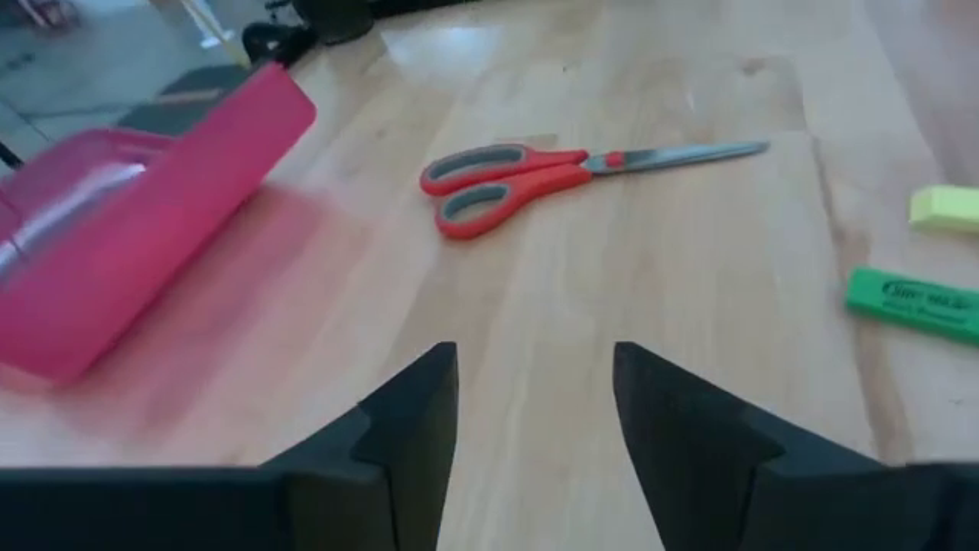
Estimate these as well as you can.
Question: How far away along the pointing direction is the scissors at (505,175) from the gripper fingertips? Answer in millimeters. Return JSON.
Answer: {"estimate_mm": 199}

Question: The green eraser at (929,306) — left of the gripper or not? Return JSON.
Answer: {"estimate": false}

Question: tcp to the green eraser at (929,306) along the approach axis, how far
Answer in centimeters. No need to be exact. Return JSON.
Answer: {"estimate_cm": 6}

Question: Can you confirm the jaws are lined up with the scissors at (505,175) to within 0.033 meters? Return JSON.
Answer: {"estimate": true}

